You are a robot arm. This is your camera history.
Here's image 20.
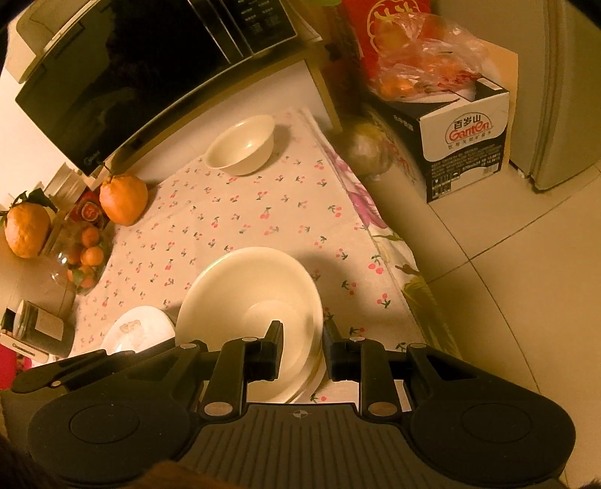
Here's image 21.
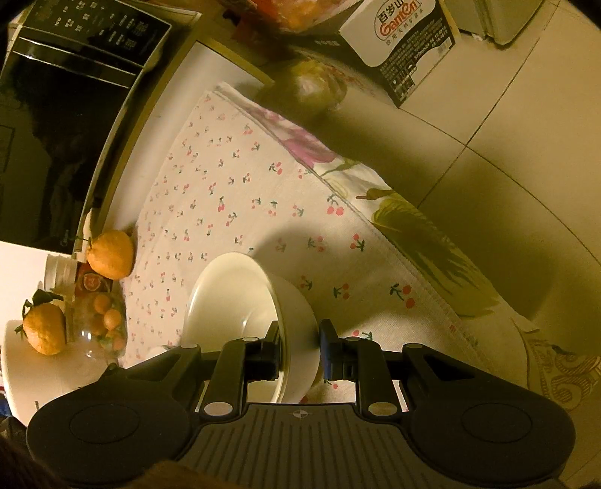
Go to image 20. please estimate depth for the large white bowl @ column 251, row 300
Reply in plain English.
The camera depth at the large white bowl @ column 251, row 300 is 203 millimetres.
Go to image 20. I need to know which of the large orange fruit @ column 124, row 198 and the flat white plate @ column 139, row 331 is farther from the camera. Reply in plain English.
As for the large orange fruit @ column 124, row 198 and the flat white plate @ column 139, row 331, the farther away is the large orange fruit.
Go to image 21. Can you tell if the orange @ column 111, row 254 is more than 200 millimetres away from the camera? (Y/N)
Y.
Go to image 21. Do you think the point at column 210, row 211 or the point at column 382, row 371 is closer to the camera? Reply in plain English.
Of the point at column 382, row 371 and the point at column 210, row 211, the one nearer the lens is the point at column 382, row 371.
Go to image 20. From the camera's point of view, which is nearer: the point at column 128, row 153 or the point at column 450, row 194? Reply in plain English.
The nearer to the camera, of the point at column 128, row 153 and the point at column 450, row 194, is the point at column 128, row 153.
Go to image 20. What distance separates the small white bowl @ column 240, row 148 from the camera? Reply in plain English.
The z-distance from the camera to the small white bowl @ column 240, row 148 is 419 millimetres.
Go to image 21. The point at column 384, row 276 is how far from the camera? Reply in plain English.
The estimated depth of the point at column 384, row 276 from the camera is 163 millimetres.
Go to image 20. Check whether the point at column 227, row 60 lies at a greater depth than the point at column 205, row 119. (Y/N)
N.
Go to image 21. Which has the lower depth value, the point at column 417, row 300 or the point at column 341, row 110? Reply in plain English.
For the point at column 417, row 300 versus the point at column 341, row 110, closer to the camera is the point at column 417, row 300.
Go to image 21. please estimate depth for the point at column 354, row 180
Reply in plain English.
The point at column 354, row 180 sits 199 millimetres from the camera.
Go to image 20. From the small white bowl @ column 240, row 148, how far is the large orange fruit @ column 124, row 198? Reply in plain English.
Going straight from the small white bowl @ column 240, row 148 to the large orange fruit @ column 124, row 198 covers 231 millimetres.
